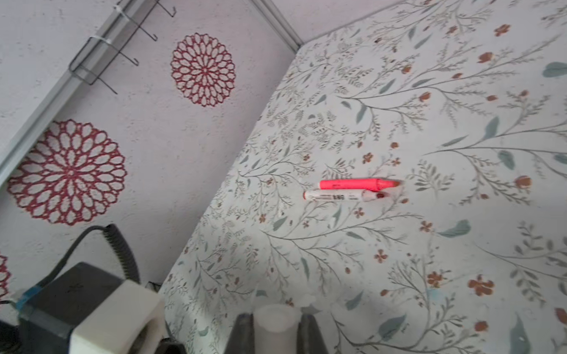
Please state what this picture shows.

The picture shows a bright pink marker or pen and a whitish pen-like item lying side by side on a surface with a floral pattern, seen from a gripper-mounted camera.

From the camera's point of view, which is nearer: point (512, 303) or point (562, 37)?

point (512, 303)

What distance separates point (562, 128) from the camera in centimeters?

25.3

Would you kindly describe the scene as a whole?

A pale surface patterned with leafy branches and small reddish flowers fills much of the view, with a bright pink pen-like object and a whitish one lying close together on it. To the left is a plain light wall bearing red, lace-like round decorations and a rail with metal hooks. Dark and white parts of equipment, including a coiled black cable, appear along the lower edge.

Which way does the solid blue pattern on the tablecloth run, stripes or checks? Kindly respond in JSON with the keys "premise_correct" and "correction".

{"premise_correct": false, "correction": "The covering has neither blue stripes nor checks; it is pale with a pattern of leafy branches and small flowers."}

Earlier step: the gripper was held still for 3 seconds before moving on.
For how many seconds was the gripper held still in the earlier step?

The gripper was held still for 3 seconds.

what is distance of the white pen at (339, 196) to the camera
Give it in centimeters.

38.1

